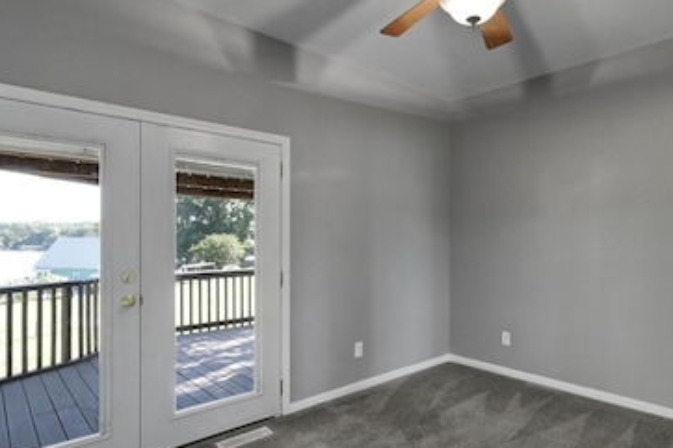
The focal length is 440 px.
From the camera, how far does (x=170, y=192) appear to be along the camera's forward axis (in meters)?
2.89

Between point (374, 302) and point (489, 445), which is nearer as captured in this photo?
point (489, 445)

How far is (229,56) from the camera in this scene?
3.14m

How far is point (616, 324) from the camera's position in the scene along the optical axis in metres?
3.11

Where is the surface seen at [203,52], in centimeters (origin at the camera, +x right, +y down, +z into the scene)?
(-79, -107, 304)

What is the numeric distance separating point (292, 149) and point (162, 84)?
0.92 m

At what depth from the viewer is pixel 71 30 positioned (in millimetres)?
2636

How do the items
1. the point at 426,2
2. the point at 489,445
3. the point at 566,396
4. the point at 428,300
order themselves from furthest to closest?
1. the point at 428,300
2. the point at 566,396
3. the point at 489,445
4. the point at 426,2

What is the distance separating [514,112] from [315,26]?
197cm

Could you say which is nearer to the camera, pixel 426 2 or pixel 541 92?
pixel 426 2

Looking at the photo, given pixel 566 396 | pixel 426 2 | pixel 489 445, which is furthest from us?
pixel 566 396

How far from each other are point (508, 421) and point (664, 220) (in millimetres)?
1838

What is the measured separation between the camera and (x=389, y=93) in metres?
3.95

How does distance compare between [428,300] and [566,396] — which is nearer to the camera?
[566,396]

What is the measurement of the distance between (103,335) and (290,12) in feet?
7.19

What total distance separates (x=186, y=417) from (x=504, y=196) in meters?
3.09

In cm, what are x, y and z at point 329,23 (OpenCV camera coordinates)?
(0, -131, 301)

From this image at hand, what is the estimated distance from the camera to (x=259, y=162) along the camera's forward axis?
3.25 meters

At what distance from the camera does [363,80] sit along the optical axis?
147 inches

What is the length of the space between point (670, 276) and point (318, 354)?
106 inches

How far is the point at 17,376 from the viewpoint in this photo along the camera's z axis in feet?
8.36

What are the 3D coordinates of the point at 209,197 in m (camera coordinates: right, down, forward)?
(-0.78, -0.16, 3.09)

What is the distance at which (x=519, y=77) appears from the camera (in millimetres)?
3710
